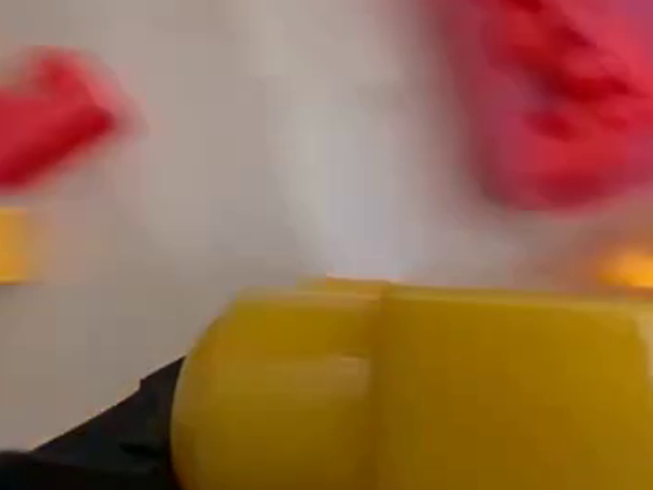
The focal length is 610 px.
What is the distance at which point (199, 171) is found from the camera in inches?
12.03

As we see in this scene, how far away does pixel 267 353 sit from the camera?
63 millimetres

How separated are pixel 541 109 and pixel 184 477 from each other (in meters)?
0.286

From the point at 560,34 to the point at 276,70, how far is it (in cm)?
14.6

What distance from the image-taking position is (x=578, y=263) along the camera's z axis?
13.07 inches

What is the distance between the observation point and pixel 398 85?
1.054 ft

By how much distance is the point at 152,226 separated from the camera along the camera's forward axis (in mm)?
302

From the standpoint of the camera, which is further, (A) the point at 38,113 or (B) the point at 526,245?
(B) the point at 526,245

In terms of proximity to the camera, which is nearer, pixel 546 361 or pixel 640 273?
pixel 546 361

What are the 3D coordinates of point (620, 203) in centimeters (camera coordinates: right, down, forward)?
(17.1, -2.4, 33.7)

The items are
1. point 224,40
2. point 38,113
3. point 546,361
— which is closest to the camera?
point 546,361

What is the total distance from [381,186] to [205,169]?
0.089 meters

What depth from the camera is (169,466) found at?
0.206ft

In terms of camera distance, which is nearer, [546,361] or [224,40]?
[546,361]

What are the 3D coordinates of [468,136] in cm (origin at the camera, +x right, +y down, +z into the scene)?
(7.8, -6.0, 32.6)

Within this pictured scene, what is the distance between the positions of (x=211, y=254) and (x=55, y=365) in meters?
0.086

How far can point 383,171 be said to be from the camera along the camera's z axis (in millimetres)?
319

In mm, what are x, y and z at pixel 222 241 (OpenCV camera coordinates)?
(-50, -2, 306)

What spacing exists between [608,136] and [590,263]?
74 mm

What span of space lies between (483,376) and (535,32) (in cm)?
28.5

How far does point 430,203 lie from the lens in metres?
0.321

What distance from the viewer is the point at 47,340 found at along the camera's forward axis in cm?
29.3

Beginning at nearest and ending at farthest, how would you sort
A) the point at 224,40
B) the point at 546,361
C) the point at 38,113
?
1. the point at 546,361
2. the point at 38,113
3. the point at 224,40
